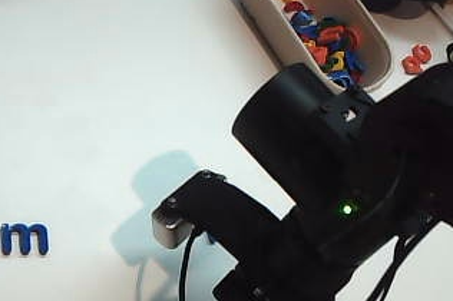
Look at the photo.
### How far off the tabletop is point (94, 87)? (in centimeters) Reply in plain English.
Measured up from the tabletop, point (94, 87) is at 0.0 cm.

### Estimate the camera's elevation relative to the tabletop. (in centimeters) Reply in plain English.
The camera is 46.5 cm above the tabletop.

